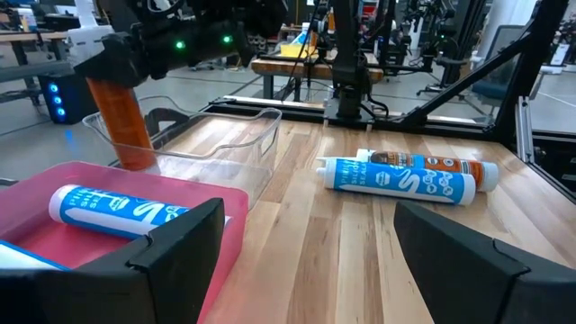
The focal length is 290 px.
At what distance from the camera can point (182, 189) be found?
1.148ft

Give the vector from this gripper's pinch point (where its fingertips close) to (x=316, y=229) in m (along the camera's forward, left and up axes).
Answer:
(0.273, -0.024, -0.067)

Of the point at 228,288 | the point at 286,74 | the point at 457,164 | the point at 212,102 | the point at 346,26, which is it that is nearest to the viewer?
the point at 228,288

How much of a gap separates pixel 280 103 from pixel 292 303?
25.04 inches

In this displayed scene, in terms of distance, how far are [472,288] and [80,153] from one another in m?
2.811

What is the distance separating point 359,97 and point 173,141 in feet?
1.484

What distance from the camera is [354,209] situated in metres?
0.428

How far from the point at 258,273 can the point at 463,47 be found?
218.9 centimetres

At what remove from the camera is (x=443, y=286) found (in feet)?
0.263

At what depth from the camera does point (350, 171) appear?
45.1 cm

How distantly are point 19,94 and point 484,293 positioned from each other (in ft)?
13.496

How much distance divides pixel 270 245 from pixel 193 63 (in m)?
0.256

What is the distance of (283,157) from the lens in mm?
581

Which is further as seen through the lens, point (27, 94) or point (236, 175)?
point (27, 94)

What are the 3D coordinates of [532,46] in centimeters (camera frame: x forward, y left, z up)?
(59.8, -50.2, 24.5)

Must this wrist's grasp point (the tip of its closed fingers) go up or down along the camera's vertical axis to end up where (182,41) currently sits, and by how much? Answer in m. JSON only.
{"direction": "up", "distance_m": 0.173}

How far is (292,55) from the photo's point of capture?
169.6 centimetres

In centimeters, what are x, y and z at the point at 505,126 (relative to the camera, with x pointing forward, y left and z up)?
(67.2, -50.1, 8.9)

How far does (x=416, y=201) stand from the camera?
0.453 metres

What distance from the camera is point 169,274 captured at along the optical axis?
6.6 cm

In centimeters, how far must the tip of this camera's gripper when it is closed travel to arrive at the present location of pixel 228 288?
22.7

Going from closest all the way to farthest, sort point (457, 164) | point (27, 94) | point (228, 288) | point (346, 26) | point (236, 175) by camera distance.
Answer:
point (228, 288)
point (236, 175)
point (457, 164)
point (346, 26)
point (27, 94)

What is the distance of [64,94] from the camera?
2.674m

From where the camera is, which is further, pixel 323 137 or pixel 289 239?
pixel 323 137

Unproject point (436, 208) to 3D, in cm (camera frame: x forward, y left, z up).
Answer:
(43.6, -22.0, -6.6)

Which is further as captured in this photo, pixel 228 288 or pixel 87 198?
pixel 87 198

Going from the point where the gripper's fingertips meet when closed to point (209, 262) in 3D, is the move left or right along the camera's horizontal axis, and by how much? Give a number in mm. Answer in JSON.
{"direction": "left", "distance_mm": 35}
